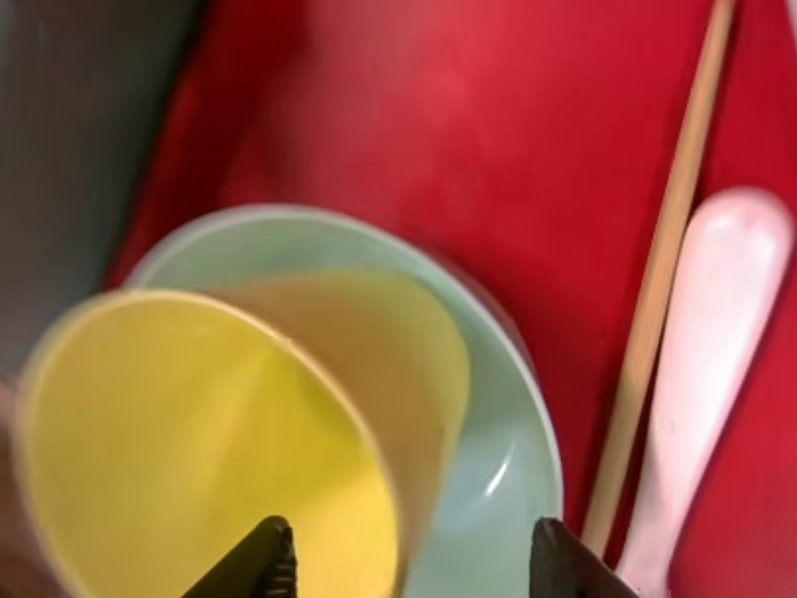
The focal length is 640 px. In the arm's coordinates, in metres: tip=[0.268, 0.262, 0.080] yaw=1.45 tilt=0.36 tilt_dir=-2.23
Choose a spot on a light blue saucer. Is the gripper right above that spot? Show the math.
Light blue saucer: pixel (500, 451)
Where the gripper would land: (417, 534)
Gap right in the image ≈ -0.001 m
Gap up in the image ≈ -0.022 m, after correcting for the viewing angle (in raw pixels, the point is above the landing spot)
Image right, in the arm's axes = (cos(yaw), sin(yaw)) = (cos(1.45), sin(1.45)) = (0.121, 0.993)
Image up, in the arm's axes = (-sin(yaw), cos(yaw)) = (-0.993, 0.121)
Move = gap right × image right + gap up × image up = -0.001 × (0.121, 0.993) + (-0.022) × (-0.993, 0.121) = (0.022, -0.004) m
Goal = tip + move = (0.268, 0.262) + (0.022, -0.004) = (0.290, 0.258) m
Distance to move = √(0.022² + (-0.004)²) = 0.022 m
Lined up (within 0.02 m)? 0.022 ≥ 0.02, so no
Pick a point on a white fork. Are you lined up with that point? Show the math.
White fork: pixel (703, 335)
Where the gripper would land: (417, 534)
Gap right in the image ≈ 0.046 m
Gap up in the image ≈ 0.016 m
Image right, in the arm's axes = (cos(yaw), sin(yaw)) = (cos(1.45), sin(1.45)) = (0.121, 0.993)
Image up, in the arm's axes = (-sin(yaw), cos(yaw)) = (-0.993, 0.121)
Move = gap right × image right + gap up × image up = 0.046 × (0.121, 0.993) + 0.016 × (-0.993, 0.121) = (-0.010, 0.048) m
Goal = tip + move = (0.268, 0.262) + (-0.010, 0.048) = (0.258, 0.310) m
Distance to move = √((-0.010)² + 0.048²) = 0.049 m
Lined up (within 0.02 m)? 0.049 ≥ 0.02, so no
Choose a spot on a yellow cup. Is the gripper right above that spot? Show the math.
Yellow cup: pixel (213, 451)
Where the gripper would land: (417, 534)
Gap right in the image ≈ -0.062 m
Gap up in the image ≈ -0.013 m, after correcting for the viewing angle (in raw pixels, the point is above the landing spot)
Image right, in the arm's axes = (cos(yaw), sin(yaw)) = (cos(1.45), sin(1.45)) = (0.121, 0.993)
Image up, in the arm's axes = (-sin(yaw), cos(yaw)) = (-0.993, 0.121)
Move = gap right × image right + gap up × image up = -0.062 × (0.121, 0.993) + (-0.013) × (-0.993, 0.121) = (0.005, -0.063) m
Goal = tip + move = (0.268, 0.262) + (0.005, -0.063) = (0.273, 0.199) m
Distance to move = √(0.005² + (-0.063)²) = 0.063 m
Lined up (within 0.02 m)? 0.063 ≥ 0.02, so no
